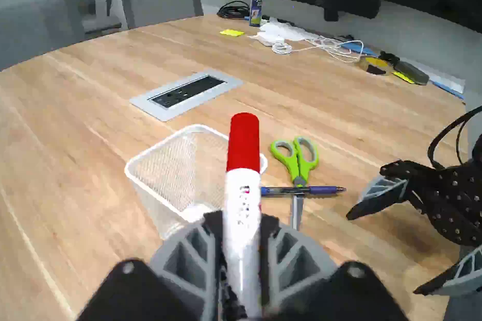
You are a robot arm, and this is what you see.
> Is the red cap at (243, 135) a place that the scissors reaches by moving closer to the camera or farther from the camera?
Closer.
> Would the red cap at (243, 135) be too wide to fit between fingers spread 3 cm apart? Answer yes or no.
No.
